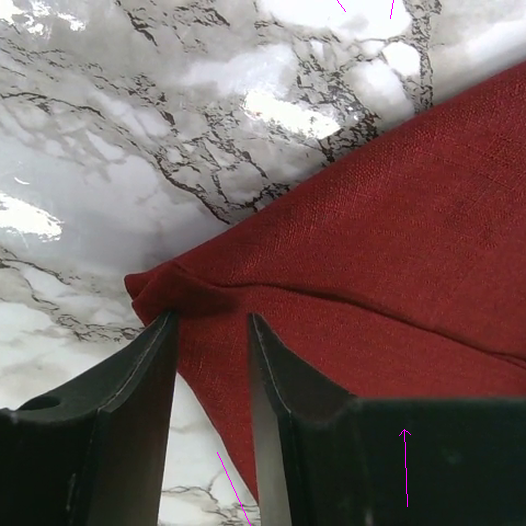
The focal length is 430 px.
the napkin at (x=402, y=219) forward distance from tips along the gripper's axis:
5 centimeters
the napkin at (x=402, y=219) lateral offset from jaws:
8 centimeters right
